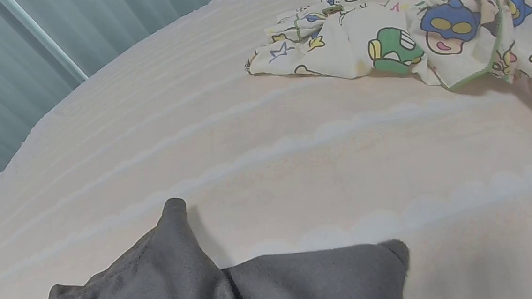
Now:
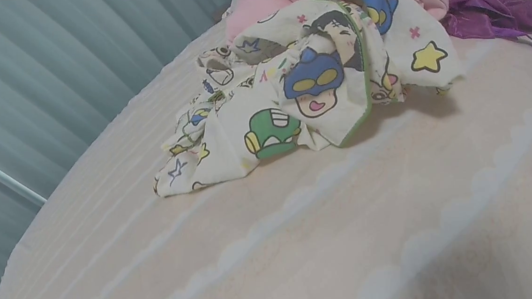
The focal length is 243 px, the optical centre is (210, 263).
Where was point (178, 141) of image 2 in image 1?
[284, 31]
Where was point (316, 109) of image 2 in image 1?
[442, 48]
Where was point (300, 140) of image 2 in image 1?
[417, 68]
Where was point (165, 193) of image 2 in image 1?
[259, 70]
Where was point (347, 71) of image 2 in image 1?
[482, 30]
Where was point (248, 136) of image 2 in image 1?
[373, 42]
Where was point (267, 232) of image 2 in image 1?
[371, 123]
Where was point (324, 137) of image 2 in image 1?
[437, 76]
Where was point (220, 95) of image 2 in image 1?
[339, 9]
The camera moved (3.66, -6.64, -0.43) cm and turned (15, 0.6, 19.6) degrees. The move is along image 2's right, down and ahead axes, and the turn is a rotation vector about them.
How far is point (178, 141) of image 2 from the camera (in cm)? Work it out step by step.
Same point in image 1: (284, 31)
Lens distortion: too large to triangulate
Depth ≈ 25.6 cm
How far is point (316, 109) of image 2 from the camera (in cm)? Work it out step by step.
Same point in image 1: (442, 48)
Lens distortion: too large to triangulate
Depth ≈ 14.1 cm
